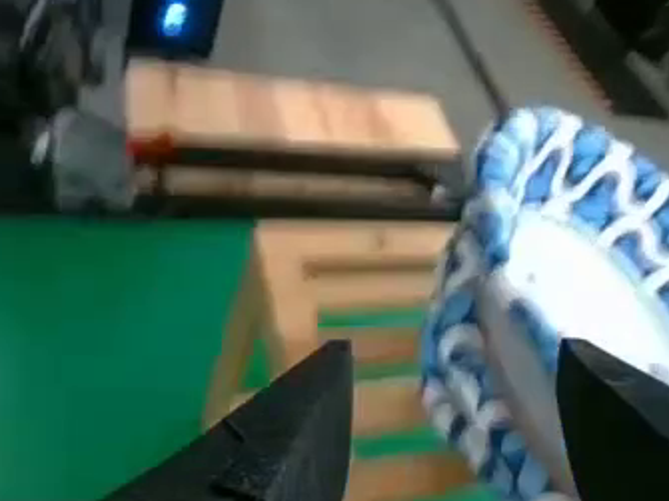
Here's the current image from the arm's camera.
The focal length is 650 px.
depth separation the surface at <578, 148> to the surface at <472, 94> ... 191 centimeters
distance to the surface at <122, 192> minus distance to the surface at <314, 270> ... 19 centimeters
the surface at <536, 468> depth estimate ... 16 centimeters
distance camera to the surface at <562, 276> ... 27 centimeters
